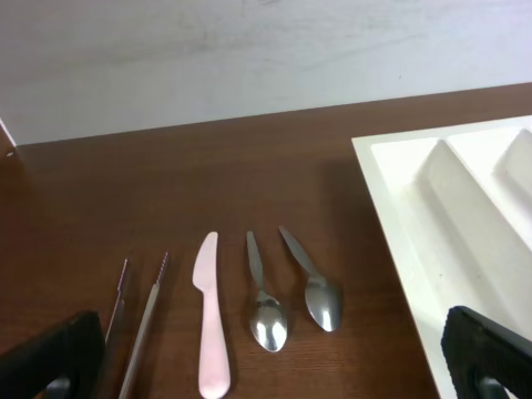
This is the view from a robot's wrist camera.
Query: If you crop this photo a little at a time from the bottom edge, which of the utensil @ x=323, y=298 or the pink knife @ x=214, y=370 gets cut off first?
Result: The pink knife.
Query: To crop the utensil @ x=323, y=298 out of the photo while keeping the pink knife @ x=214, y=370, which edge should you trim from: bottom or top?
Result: Top.
